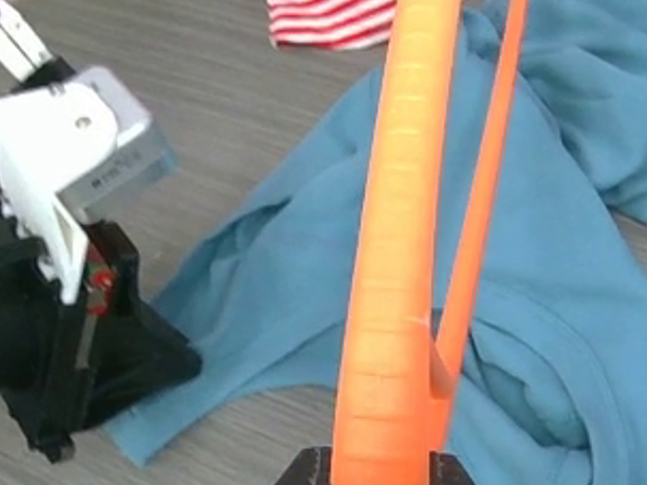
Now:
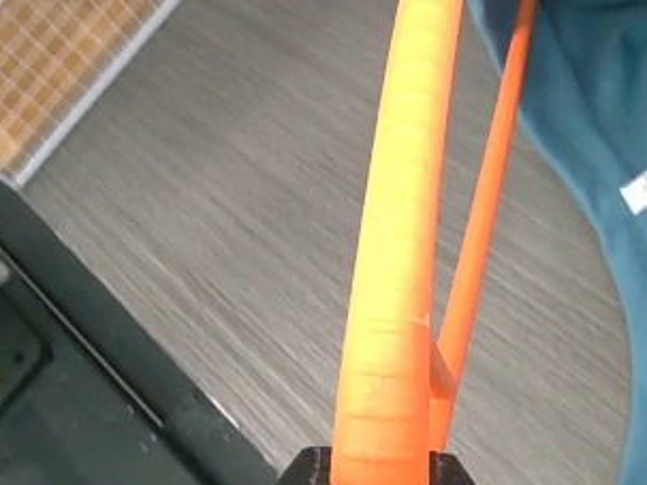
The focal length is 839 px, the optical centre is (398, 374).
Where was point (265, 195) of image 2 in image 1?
hidden
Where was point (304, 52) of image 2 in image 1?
hidden
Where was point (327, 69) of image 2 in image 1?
hidden
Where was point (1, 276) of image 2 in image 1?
out of view
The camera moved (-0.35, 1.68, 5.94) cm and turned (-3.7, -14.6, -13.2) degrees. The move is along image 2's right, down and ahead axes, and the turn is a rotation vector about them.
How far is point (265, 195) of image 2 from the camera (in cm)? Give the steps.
Same point in image 1: hidden, so can't triangulate
Depth by eye ≈ 42.8 cm
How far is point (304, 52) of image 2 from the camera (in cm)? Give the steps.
Same point in image 1: hidden, so can't triangulate
Depth by eye ≈ 45.0 cm
